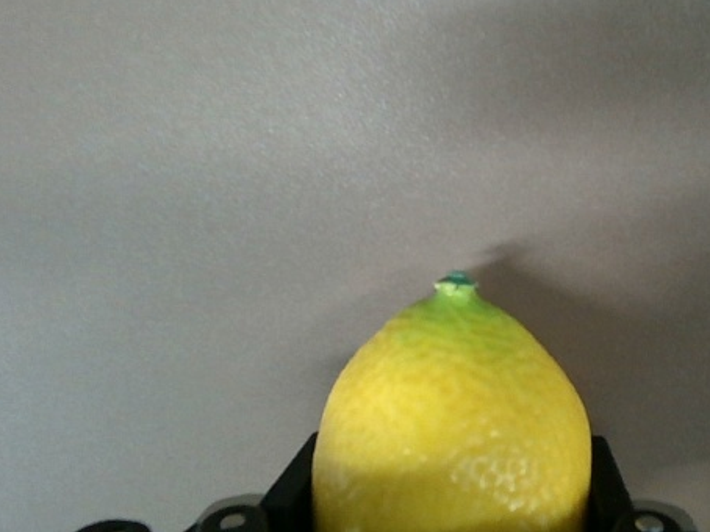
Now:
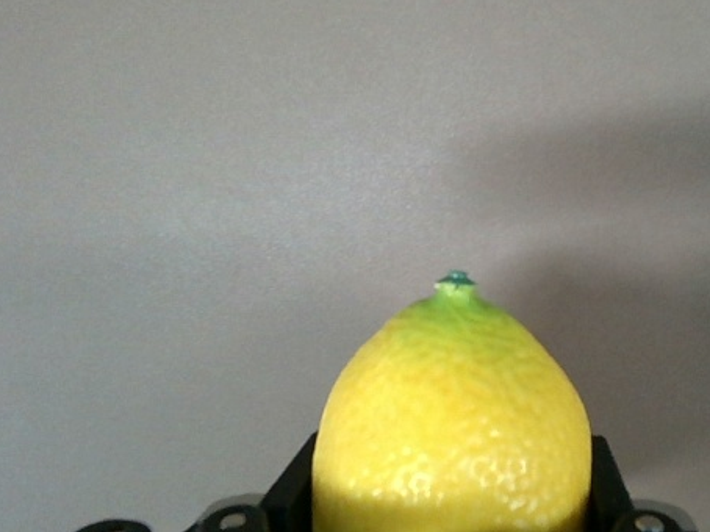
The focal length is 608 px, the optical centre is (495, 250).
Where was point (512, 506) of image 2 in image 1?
moved
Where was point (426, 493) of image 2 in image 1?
moved
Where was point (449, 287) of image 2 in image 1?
moved
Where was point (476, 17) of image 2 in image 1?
out of view
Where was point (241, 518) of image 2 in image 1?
on the gripper
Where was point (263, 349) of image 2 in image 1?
[278, 169]
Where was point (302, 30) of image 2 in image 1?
out of view
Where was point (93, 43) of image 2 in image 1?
out of view
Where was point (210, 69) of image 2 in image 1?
out of view
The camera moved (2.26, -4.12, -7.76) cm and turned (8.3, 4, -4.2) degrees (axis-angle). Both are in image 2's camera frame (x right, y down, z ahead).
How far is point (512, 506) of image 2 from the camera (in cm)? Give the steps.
Same point in image 1: it moved, so can't triangulate
Depth ≈ 11.1 cm
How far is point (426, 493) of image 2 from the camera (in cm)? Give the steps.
Same point in image 1: it moved, so can't triangulate
Depth ≈ 10.9 cm
